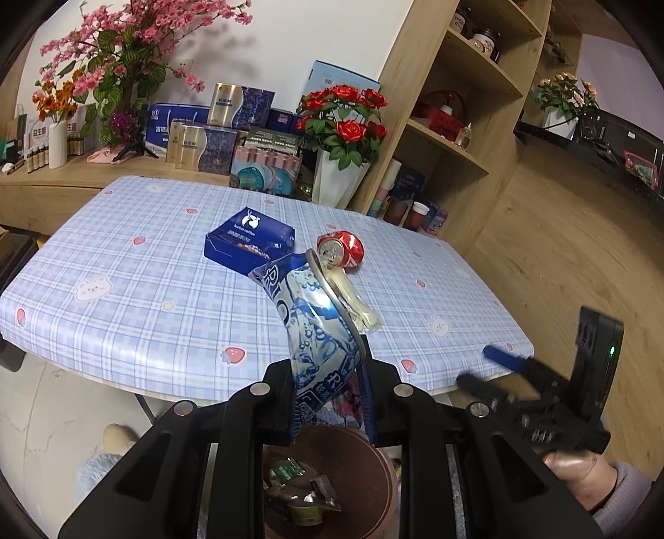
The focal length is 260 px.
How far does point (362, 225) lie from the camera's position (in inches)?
29.48

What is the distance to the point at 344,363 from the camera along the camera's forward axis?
92 mm

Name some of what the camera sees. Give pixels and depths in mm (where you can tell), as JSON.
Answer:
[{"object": "crushed blue drink can", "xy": [315, 336], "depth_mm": 92}, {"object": "pink flower vase", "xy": [57, 145]}, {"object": "red crushed can", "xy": [344, 253], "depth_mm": 460}, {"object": "blue checked table", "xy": [124, 299], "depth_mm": 269}, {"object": "brown trash bin", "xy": [373, 489], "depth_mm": 358}, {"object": "blue box", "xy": [248, 240], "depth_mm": 456}]

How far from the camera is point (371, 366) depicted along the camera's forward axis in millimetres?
90

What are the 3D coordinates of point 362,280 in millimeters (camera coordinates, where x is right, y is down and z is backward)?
(64, 10, -512)

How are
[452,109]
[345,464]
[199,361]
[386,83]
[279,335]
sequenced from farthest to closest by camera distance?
[452,109]
[386,83]
[345,464]
[279,335]
[199,361]

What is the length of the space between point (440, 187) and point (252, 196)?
2.738ft

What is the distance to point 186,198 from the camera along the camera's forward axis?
53.6 cm

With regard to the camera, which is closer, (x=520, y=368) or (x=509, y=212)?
(x=520, y=368)

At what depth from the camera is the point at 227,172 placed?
2.608 ft

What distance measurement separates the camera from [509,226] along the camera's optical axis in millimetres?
802

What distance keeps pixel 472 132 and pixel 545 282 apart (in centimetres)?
67.1

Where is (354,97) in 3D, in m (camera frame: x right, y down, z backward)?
(0.064, -0.475, -0.557)

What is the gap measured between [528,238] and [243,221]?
92.5 centimetres

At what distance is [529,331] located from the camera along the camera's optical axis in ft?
2.171

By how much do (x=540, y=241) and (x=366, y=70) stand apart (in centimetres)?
94.4

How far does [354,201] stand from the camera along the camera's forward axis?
2.845 ft

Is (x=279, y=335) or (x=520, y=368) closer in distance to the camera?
(x=520, y=368)
